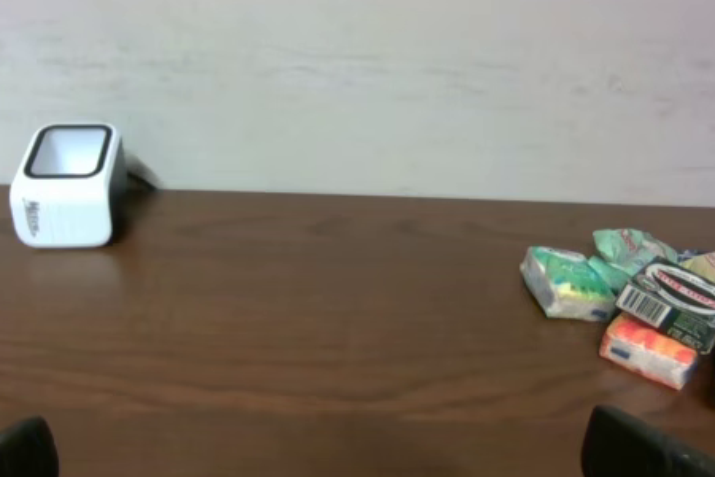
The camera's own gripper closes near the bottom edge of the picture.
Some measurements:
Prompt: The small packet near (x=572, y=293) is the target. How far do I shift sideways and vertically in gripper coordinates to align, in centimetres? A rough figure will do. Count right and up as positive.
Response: (20, -11)

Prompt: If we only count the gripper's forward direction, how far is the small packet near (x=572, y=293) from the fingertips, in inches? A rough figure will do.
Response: 11

